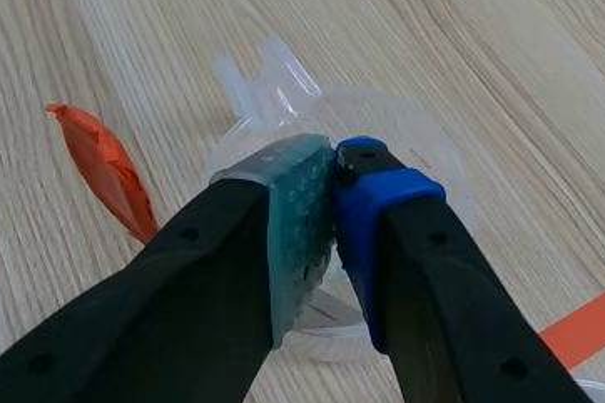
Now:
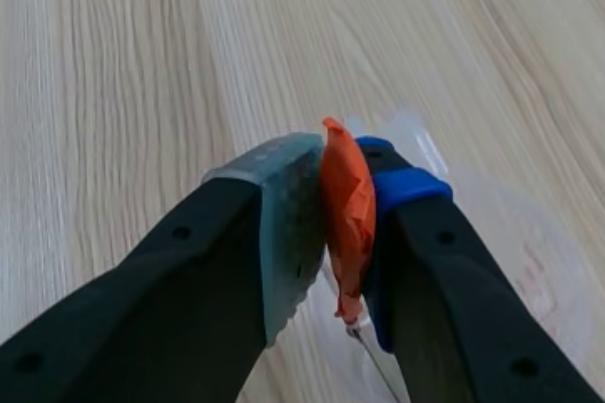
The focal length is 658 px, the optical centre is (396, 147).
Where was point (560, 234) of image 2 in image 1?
[456, 131]
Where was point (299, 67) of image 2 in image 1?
[175, 14]
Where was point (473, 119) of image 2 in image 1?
[358, 36]
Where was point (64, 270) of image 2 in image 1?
out of view
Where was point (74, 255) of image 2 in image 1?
out of view
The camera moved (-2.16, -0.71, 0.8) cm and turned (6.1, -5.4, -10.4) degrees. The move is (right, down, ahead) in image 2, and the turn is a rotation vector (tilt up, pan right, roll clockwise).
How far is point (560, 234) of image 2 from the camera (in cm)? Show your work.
In image 1: (456, 131)
Lens distortion: small
Without the rotation = (456, 131) rotated by (-6.1, 5.4, 10.4) degrees = (515, 218)
Disparity in x = 515 − 560 = -45 px
Pixels from centre = 515 − 396 = 119 px
Depth = (focal length × move right − pixels from centre × move ahead) ÷ disparity = (658 × (-2.16) − 119 × 0.8) ÷ (-45) = (-1421.28 − 95.2) ÷ (-45) = -1516.48 ÷ (-45) = 33.7 cm
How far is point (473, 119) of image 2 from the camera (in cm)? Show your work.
In image 1: (358, 36)
Lens distortion: small
Without the rotation = (358, 36) rotated by (-6.1, 5.4, 10.4) degrees = (434, 107)
Disparity in x = 434 − 473 = -39 px
Pixels from centre = 434 − 396 = 38 px
Depth = (focal length × move right − pixels from centre × move ahead) ÷ disparity = (658 × (-2.16) − 38 × 0.8) ÷ (-39) = (-1421.28 − 30.4) ÷ (-39) = -1451.68 ÷ (-39) = 37.2 cm
